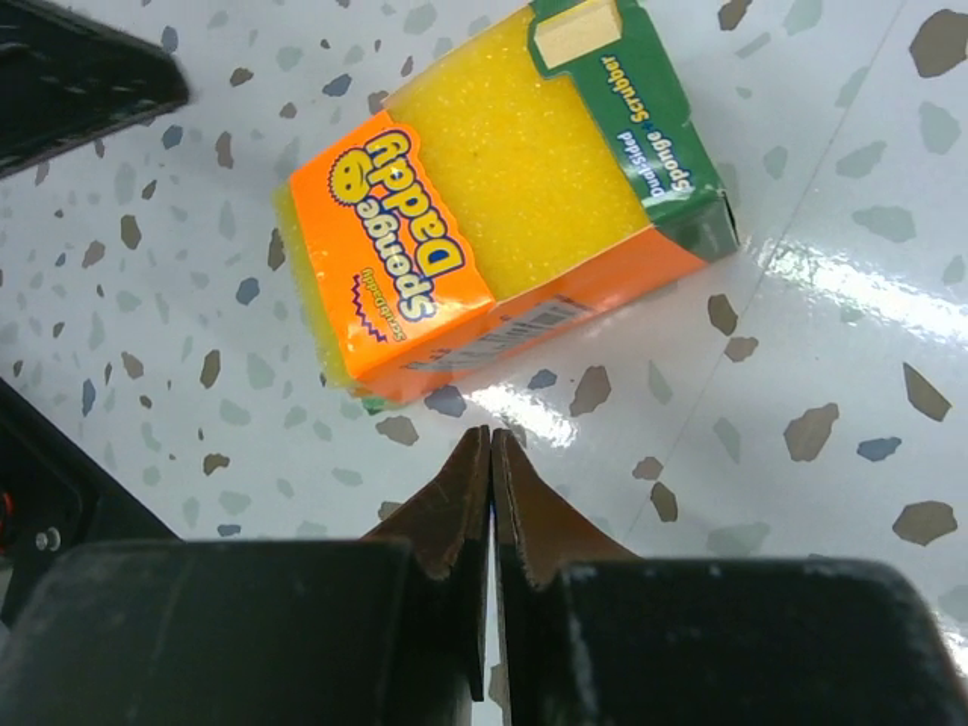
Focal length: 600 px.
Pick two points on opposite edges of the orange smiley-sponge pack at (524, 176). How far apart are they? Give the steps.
Real span ≈ 12.1 cm
Edge pixels: (296, 280), (687, 102)
Apparent span = √((687 − 296)² + (280 − 102)²) = 430 px
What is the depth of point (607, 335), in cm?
21.2
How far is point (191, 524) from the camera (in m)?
0.303
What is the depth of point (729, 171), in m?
0.194
